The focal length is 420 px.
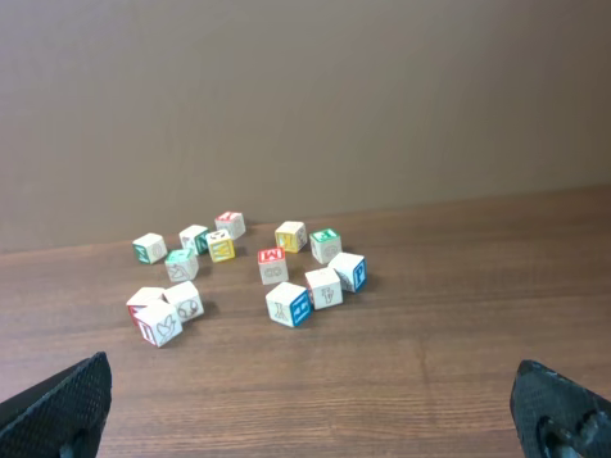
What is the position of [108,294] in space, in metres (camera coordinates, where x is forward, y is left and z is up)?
(0.519, 0.245, -0.081)

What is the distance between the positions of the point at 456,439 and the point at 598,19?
1.742ft

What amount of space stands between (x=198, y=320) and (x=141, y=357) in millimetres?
66

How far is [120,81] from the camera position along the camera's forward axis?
56.4cm

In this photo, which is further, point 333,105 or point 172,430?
point 333,105

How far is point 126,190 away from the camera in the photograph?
0.635 meters

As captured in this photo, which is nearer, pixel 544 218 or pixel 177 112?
pixel 544 218

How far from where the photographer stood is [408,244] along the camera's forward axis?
524mm

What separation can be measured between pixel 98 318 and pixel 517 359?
16.88 inches

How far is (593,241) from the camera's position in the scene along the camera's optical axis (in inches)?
18.37

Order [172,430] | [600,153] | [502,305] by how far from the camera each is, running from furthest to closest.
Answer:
[600,153] → [502,305] → [172,430]

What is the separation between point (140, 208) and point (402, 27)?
0.456 metres

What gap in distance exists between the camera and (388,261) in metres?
0.496

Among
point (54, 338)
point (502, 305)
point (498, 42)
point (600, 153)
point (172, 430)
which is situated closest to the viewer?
point (172, 430)

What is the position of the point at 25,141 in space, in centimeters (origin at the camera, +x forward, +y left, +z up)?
(60.6, 40.8, 12.7)

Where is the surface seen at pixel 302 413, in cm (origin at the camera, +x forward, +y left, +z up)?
(31.6, 0.2, -14.0)

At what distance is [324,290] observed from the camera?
42.3cm

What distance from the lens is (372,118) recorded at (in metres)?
0.573

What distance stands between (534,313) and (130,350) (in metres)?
0.387

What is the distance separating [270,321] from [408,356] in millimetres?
143

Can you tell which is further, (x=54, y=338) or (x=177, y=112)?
(x=177, y=112)

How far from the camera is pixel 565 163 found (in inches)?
23.17

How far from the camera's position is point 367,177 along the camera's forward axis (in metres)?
0.611
